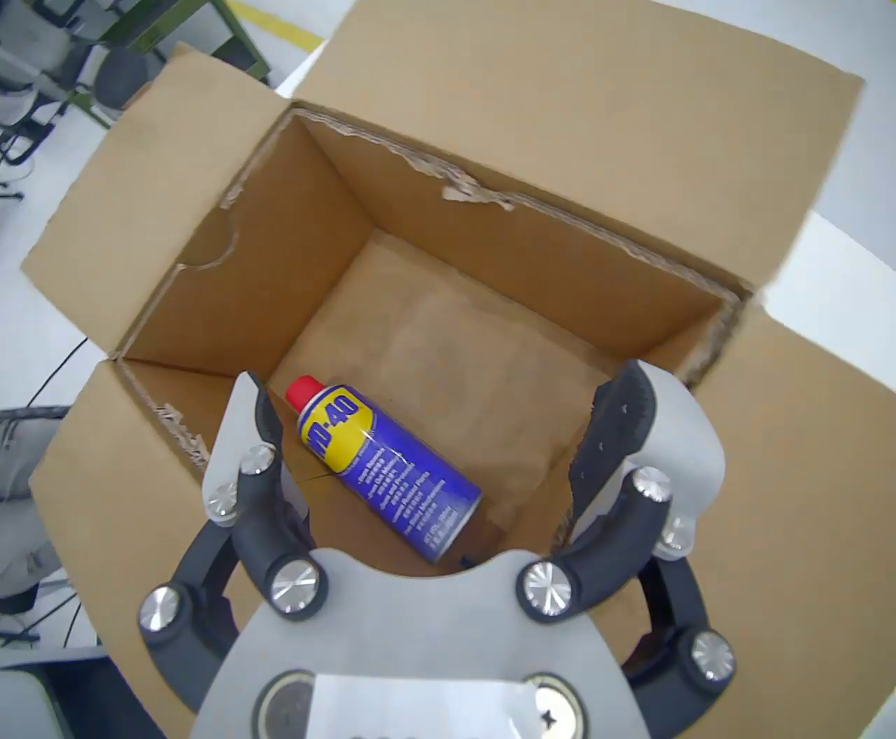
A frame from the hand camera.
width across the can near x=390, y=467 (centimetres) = 6.3
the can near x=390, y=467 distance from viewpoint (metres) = 0.254
